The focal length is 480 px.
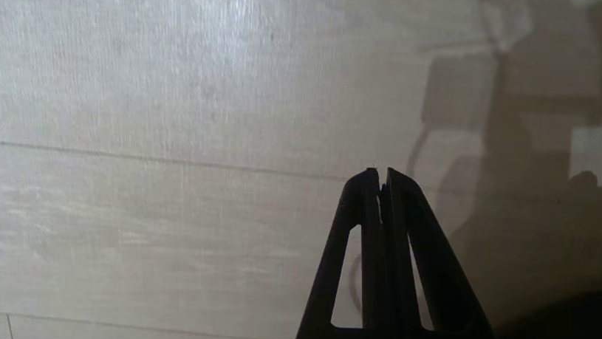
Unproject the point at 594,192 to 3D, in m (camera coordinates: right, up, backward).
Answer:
(0.277, -0.021, -0.430)

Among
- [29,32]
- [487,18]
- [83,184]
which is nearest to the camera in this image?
[487,18]

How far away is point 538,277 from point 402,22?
11.23 inches

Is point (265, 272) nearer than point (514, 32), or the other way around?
point (514, 32)

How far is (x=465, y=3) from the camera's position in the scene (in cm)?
39.2

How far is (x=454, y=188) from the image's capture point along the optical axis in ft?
1.45

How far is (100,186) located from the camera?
1.562 feet

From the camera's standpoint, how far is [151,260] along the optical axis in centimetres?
49.8

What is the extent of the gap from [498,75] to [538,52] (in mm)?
37

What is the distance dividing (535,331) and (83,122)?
488 mm

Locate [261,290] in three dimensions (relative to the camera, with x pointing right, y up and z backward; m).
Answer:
(-0.039, -0.126, -0.497)

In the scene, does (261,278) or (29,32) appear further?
(261,278)

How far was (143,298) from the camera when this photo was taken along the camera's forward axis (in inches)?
20.25

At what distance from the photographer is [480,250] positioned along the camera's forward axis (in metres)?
0.46

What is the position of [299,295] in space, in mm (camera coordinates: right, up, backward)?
(0, -131, -494)

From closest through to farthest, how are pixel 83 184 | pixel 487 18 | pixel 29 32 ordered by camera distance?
pixel 487 18 < pixel 29 32 < pixel 83 184

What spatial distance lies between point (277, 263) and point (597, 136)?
32.4 cm

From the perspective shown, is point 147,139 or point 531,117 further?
point 147,139

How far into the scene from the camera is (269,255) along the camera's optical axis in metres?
0.48

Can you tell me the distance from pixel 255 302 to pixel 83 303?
18.8cm

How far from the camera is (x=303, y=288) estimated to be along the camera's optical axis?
0.49 meters

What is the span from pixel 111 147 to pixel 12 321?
0.25m

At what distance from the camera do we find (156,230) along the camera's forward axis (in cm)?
48.6
